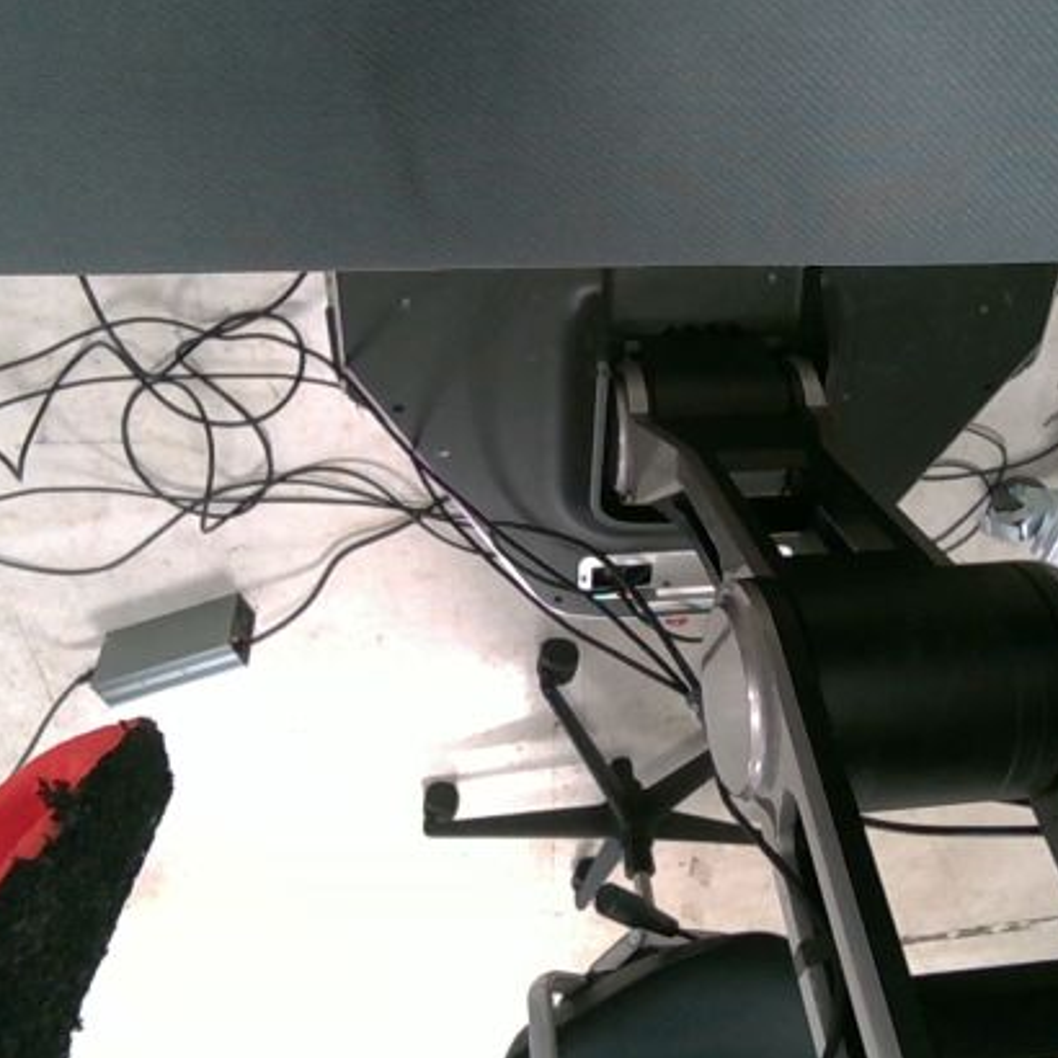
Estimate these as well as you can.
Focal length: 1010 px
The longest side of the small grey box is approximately 0.23 m.
